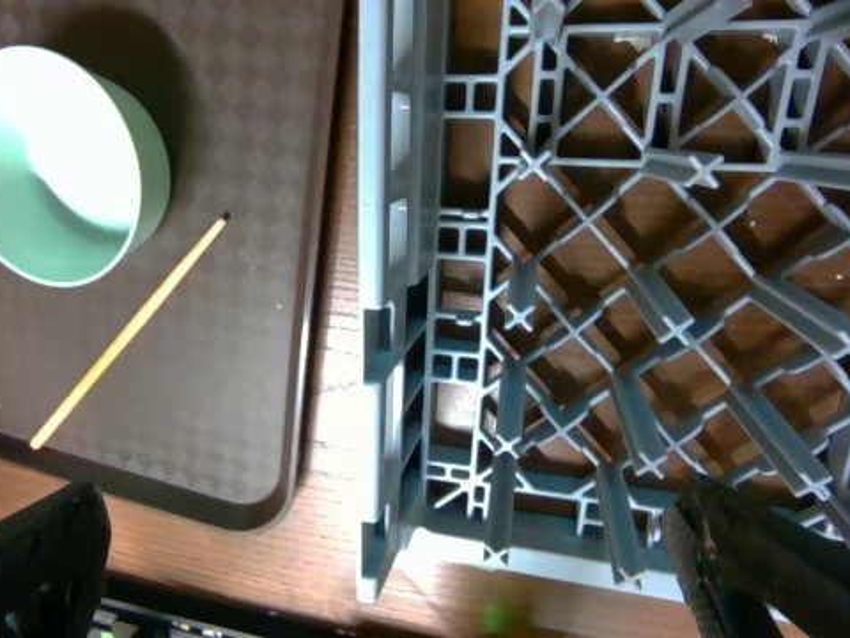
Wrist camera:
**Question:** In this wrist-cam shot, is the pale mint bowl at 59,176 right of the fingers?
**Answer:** no

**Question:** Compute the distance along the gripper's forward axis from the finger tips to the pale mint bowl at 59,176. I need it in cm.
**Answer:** approx. 27.3 cm

